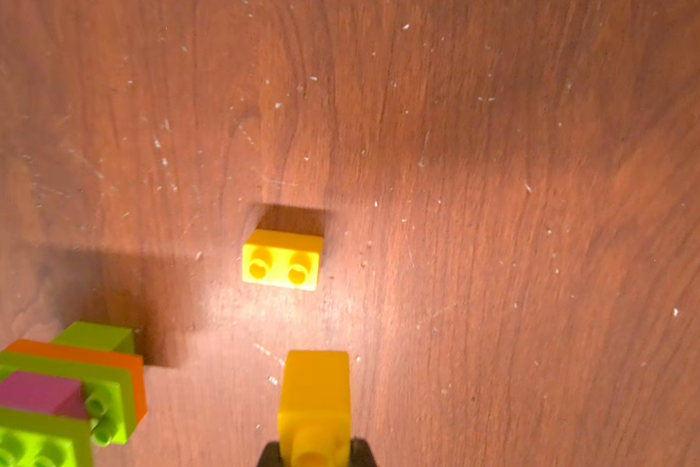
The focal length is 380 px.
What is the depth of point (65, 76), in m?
0.157
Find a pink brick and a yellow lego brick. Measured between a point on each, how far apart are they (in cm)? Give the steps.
Pink brick: pixel (29, 392), depth ~ 15.4 cm
Yellow lego brick: pixel (280, 259), depth ~ 15.3 cm
Gap across the image ~ 11.3 cm
Depth gap = 15.4 - 15.3 = 0.1 cm
Distance = sqrt(gap across the image**2 + depth gap**2) = sqrt(11.3**2 + 0.1**2) = 11.3 cm
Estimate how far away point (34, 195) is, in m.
0.177
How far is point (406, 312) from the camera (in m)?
0.177
